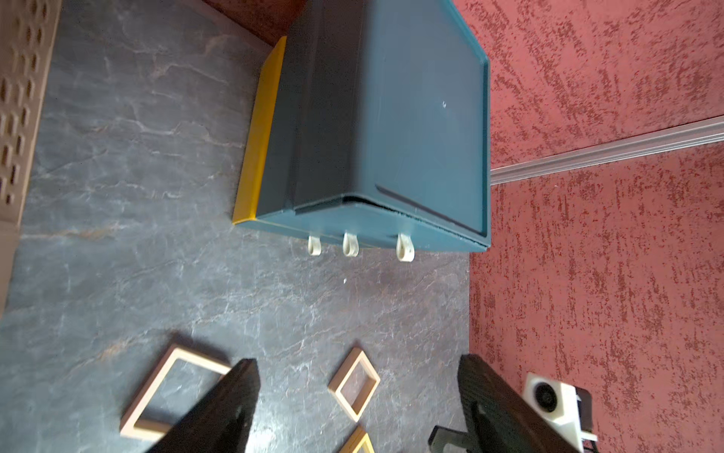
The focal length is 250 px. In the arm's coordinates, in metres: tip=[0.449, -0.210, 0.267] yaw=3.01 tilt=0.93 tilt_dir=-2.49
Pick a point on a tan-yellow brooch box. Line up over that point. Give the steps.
Tan-yellow brooch box: at (355, 438)
Spot straight below the gripper: (201, 298)
Gap right in the picture ≈ 0.222 m
Gap up in the picture ≈ -0.221 m
Picture right, in the arm's axes = (cos(yaw), sin(yaw)) = (cos(3.01), sin(3.01)) = (-0.991, 0.131)
Picture up, in the arm's axes = (-sin(yaw), cos(yaw)) = (-0.131, -0.991)
Move = gap right × picture right + gap up × picture up = 0.222 × (-0.991, 0.131) + (-0.221) × (-0.131, -0.991) = (-0.191, 0.248) m
New position = tip + move = (0.449, -0.210) + (-0.191, 0.248) = (0.258, 0.038) m
Distance to move = √((-0.191)² + 0.248²) = 0.313 m
Lined up to begin with (within 0.02 m)? 0.313 ≥ 0.02, so no
